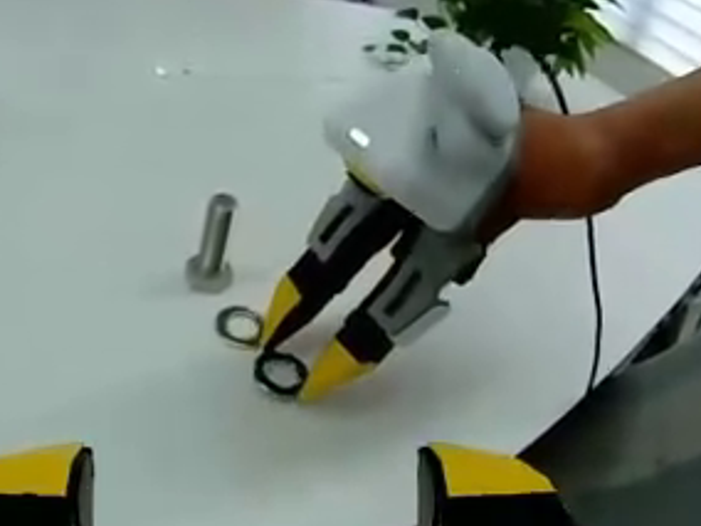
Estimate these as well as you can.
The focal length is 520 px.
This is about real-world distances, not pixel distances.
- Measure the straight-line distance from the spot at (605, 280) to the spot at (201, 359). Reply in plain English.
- The distance is about 47.5 centimeters.
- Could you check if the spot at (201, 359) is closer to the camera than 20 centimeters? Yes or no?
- No
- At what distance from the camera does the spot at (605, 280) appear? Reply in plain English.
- Estimated at 56.9 centimeters.
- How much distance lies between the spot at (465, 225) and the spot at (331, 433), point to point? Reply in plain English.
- Estimated: 14.4 centimeters.
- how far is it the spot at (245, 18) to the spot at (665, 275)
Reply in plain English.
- 88.5 centimeters or so.
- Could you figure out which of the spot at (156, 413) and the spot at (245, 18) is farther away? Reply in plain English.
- The spot at (245, 18) is further.
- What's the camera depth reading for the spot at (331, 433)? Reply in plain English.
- The depth is 29.9 centimeters.
